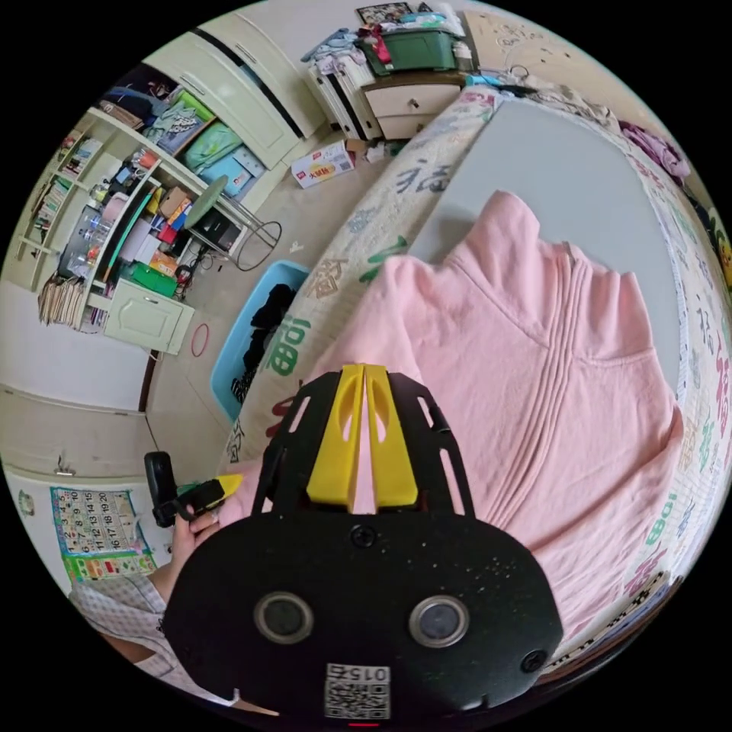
Say the depth of pixel (202,390).
Answer: 1.78 m.
What's the range from the camera to pixel (366,182)?
Answer: 1.33 m.
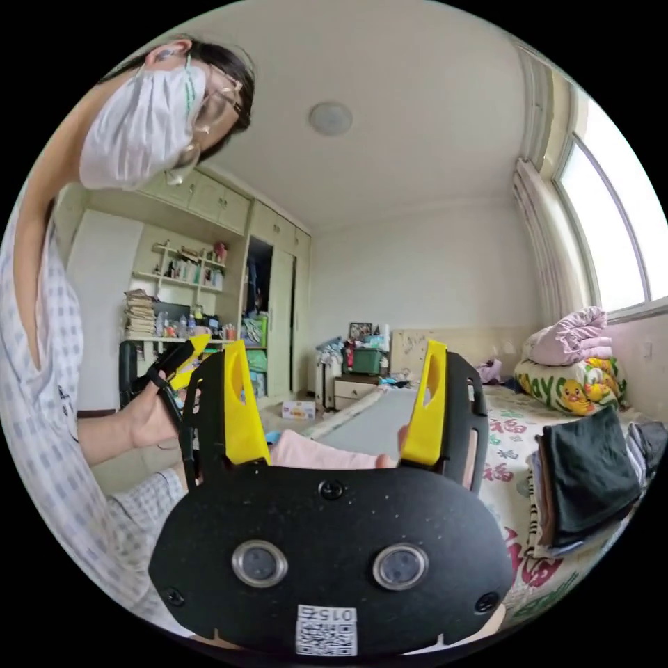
Say the depth of pixel (284,206).
Answer: 3.58 m.
What's the range from the camera to pixel (275,296)?
Answer: 3.66 m.
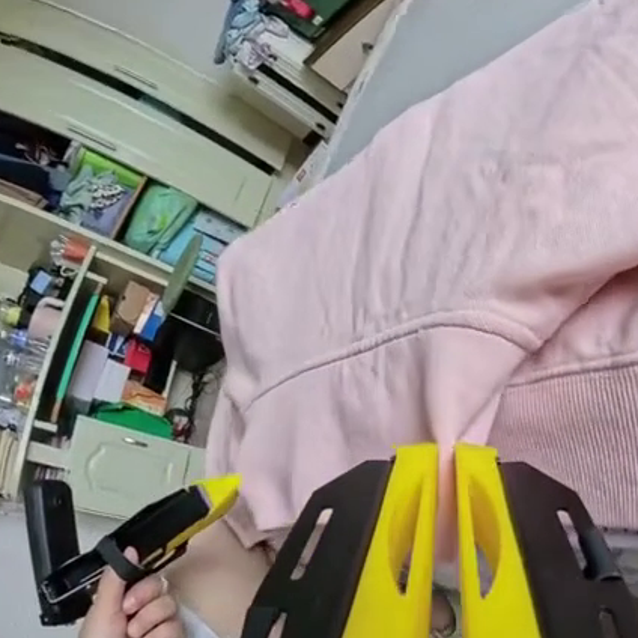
Say the depth of pixel (136,349).
Answer: 3.14 m.
What's the range from the camera to pixel (128,375)?
Answer: 3.03 m.
